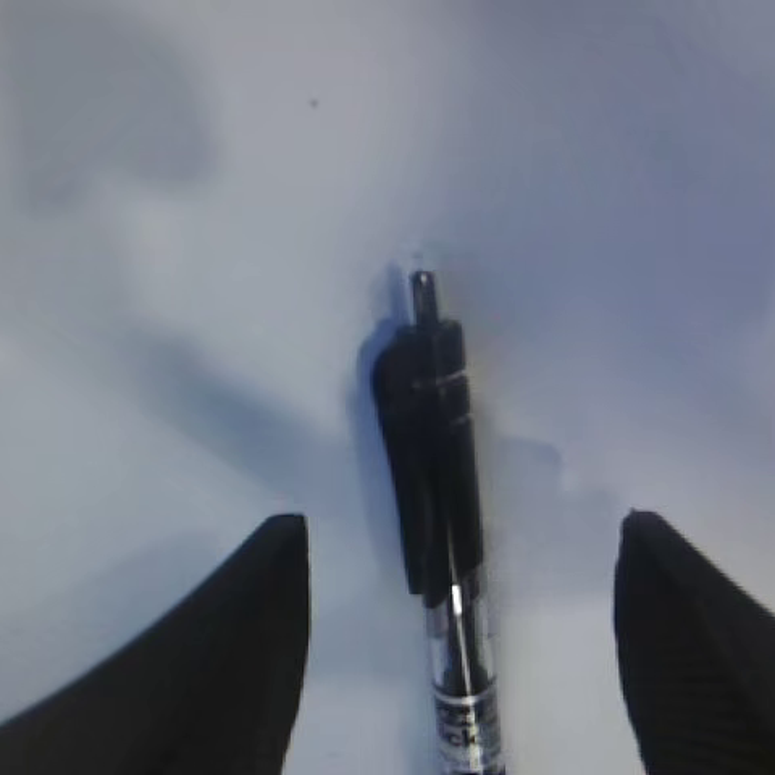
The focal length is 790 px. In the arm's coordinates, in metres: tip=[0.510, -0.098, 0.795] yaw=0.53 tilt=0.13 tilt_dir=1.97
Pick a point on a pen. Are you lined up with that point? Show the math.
Pen: at (422, 394)
Where the gripper would land: (462, 528)
Gap right in the image: about -0.007 m
Gap up in the image: about 0.022 m
Image right, in the arm's axes = (cos(yaw), sin(yaw)) = (cos(0.53), sin(0.53)) = (0.863, 0.506)
Image up, in the arm's axes = (-sin(yaw), cos(yaw)) = (-0.506, 0.863)
Move = gap right * image right + gap up * image up = -0.007 * (0.863, 0.506) + 0.022 * (-0.506, 0.863) = (-0.017, 0.015) m
Target = tip + move = (0.510, -0.098) + (-0.017, 0.015) = (0.493, -0.083) m
Length of the move = sqrt((-0.017)^2 + 0.015^2) = 0.023 m
Lined up (within 0.02 m)? 0.023 >= 0.02, so no
